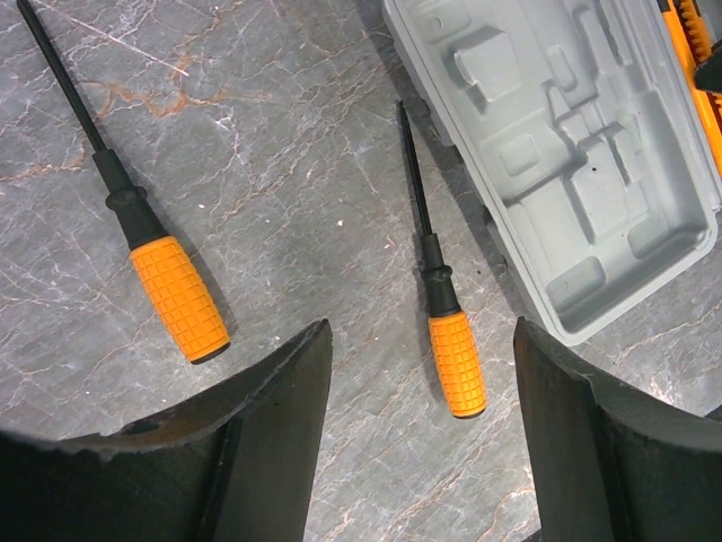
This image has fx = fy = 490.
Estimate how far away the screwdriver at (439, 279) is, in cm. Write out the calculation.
Physical size ~ 16.1 cm
Edge pixels: (402, 101), (468, 417)
Size in the image = sqrt((468 - 402)**2 + (417 - 101)**2) = 323 px
Distance = focal length * physical size / size in the image = 490 * 16.1 / 323 = 24.4 cm
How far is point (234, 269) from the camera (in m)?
0.228
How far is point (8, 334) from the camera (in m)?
0.205
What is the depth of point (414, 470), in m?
0.267
